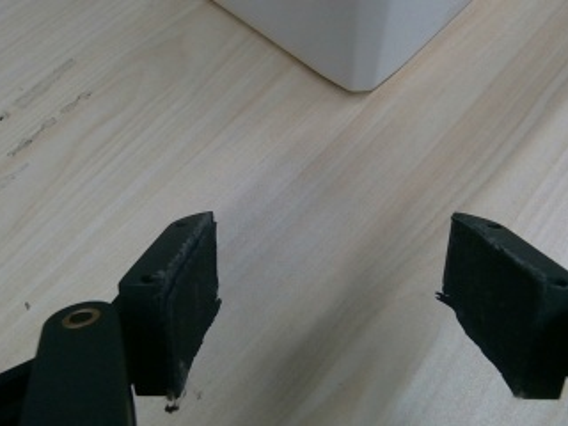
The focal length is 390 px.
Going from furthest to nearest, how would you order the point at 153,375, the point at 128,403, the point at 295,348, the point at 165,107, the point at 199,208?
the point at 165,107 > the point at 199,208 > the point at 295,348 > the point at 153,375 > the point at 128,403

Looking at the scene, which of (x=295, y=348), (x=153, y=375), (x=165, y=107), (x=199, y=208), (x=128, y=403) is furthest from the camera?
(x=165, y=107)

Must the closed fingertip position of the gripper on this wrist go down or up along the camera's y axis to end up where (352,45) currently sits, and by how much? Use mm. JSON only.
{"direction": "up", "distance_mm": 75}

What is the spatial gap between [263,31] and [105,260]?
0.137 metres

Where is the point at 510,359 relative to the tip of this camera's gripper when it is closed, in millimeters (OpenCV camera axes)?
(31, 23, -36)

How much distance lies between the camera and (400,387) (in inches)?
5.67

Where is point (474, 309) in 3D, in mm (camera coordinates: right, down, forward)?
(45, 23, 88)

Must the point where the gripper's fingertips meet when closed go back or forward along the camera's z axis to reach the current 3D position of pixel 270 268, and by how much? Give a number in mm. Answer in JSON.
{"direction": "forward", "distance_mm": 53}

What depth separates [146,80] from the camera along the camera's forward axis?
0.680 ft

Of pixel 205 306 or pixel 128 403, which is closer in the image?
pixel 128 403

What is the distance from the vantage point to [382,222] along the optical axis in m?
0.167

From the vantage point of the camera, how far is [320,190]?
175 mm

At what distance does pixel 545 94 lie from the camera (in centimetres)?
18.1

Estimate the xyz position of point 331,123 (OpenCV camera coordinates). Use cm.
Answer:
(2.3, -4.4, 18.7)

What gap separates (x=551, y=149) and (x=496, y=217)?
0.044 m

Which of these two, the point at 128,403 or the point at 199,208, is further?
the point at 199,208

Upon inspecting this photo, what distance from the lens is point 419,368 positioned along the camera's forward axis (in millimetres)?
146

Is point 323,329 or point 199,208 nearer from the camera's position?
point 323,329

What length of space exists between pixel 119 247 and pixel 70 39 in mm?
135

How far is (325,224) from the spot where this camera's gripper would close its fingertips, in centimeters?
5.7

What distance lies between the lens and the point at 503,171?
170 millimetres

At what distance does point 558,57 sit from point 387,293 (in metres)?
0.150

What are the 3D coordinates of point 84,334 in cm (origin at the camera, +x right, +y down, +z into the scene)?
(-3.3, 2.0, 6.4)

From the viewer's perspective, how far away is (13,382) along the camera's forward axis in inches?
2.44

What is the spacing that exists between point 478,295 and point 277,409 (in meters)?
0.094

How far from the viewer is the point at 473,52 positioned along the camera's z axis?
19.3cm

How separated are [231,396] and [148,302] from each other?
0.099 metres
